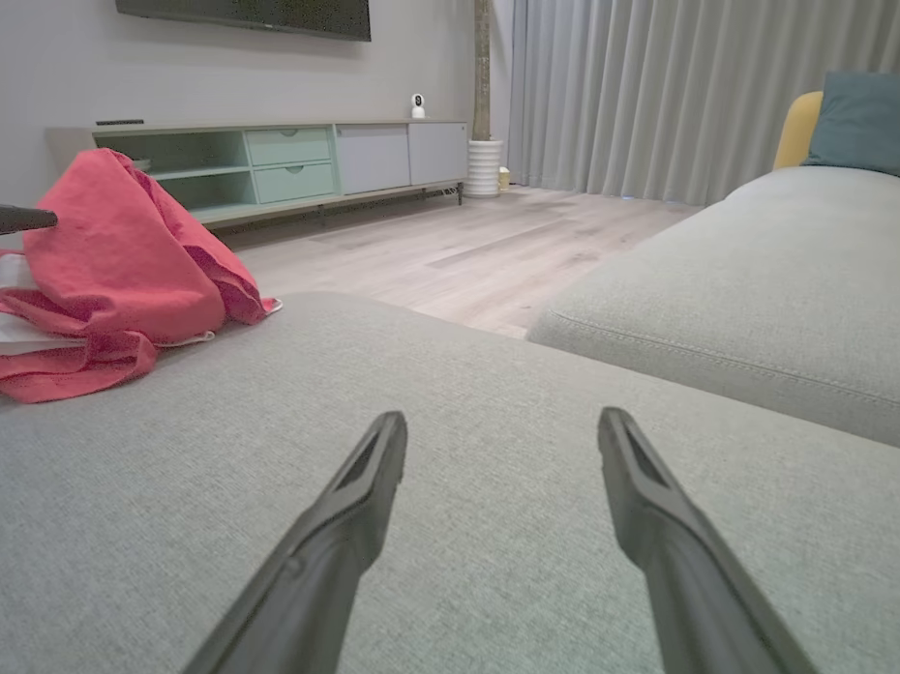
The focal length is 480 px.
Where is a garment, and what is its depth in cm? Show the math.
Position in the image: (127, 281)
Opposite edges: (8, 394), (191, 217)
Size in pixels = sqrt((191 - 8)**2 + (394 - 217)**2) = 255 px
Actual size ~ 17.3 cm
Depth = focal length * actual size / size in pixels = 480 * 17.3 / 255 = 32.6 cm
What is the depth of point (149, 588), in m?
0.174
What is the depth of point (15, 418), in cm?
28.2
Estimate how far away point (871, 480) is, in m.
0.234
